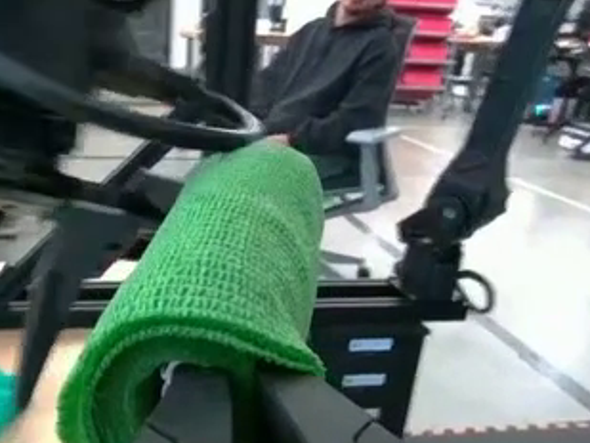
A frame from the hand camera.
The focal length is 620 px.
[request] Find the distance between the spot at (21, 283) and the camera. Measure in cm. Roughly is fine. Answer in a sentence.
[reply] The camera is 56cm from the spot at (21, 283).
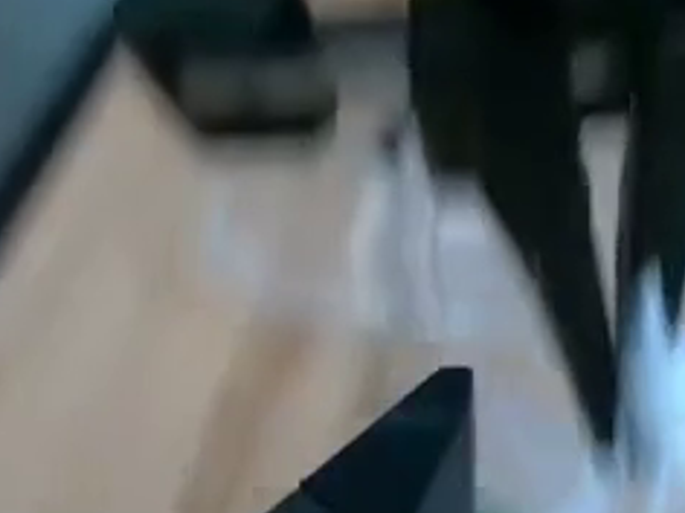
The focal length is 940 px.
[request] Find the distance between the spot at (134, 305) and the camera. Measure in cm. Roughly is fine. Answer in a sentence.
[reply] The camera is 38cm from the spot at (134, 305).
